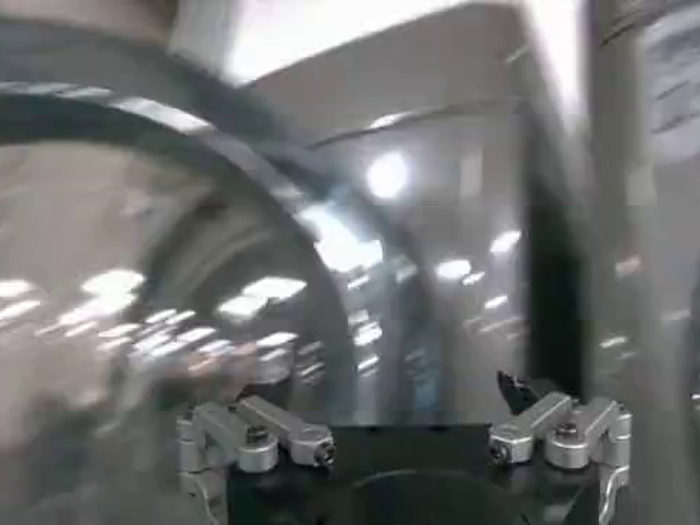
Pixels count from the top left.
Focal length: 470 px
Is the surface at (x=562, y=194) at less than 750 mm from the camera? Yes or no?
yes

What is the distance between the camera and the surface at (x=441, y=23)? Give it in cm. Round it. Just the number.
58

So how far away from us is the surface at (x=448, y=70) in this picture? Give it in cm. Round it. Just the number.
57

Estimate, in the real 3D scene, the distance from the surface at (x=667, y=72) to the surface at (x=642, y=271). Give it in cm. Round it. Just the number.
17

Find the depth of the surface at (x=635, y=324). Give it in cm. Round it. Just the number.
37

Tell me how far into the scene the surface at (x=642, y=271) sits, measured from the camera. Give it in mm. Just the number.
367

